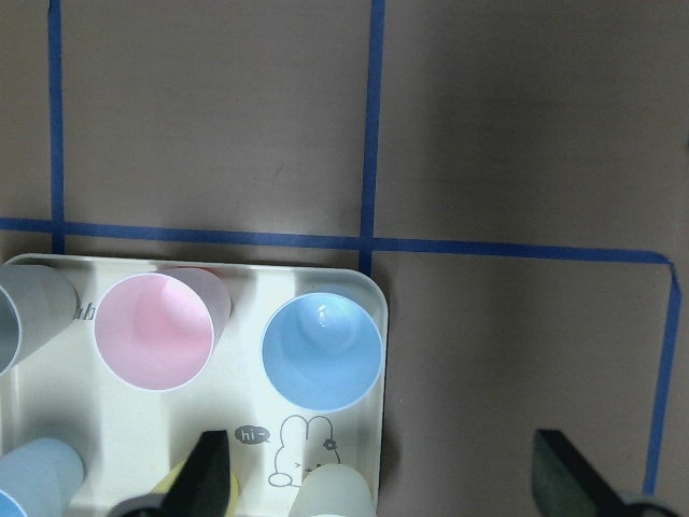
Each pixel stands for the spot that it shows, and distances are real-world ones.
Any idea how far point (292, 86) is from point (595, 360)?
~30.5 centimeters.
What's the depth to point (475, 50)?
~34.9 centimeters.
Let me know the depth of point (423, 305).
~37.6 centimeters.
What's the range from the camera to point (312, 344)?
~37.4 centimeters.
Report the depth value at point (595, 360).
~38.0 centimeters.
